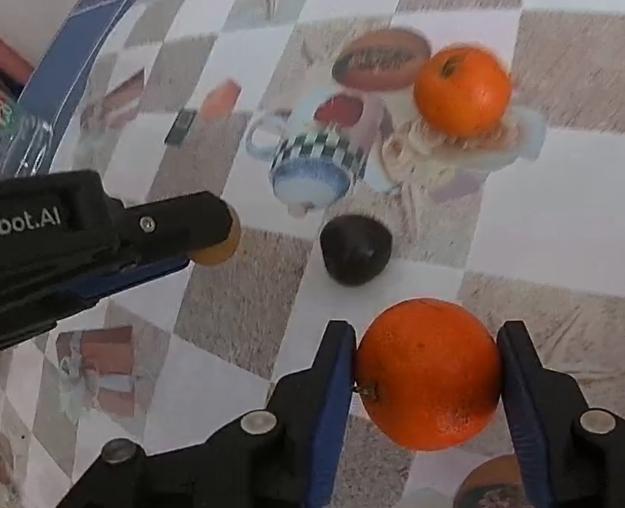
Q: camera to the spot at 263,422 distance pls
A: 8.4 cm
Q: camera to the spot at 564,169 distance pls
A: 14.9 cm
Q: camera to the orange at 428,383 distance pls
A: 10.3 cm
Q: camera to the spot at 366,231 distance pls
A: 16.9 cm
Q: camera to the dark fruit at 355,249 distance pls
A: 16.7 cm
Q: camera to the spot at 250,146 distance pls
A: 23.9 cm
